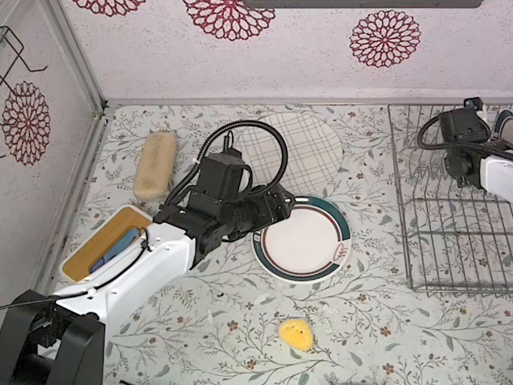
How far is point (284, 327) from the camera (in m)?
0.85
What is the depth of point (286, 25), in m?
1.11
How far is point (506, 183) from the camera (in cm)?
65.9
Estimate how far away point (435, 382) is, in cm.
82.1
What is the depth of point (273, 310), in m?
0.90
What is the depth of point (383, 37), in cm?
114.3
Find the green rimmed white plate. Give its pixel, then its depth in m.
(297, 264), 0.936 m
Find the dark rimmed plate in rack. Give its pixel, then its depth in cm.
(507, 122), 104.8 cm
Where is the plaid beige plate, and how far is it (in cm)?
(314, 154), 112.3 cm
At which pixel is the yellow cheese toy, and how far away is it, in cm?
(297, 332), 84.4 cm
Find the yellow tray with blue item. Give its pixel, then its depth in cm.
(126, 220), 95.1 cm
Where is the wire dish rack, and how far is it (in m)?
(458, 239), 0.978 m
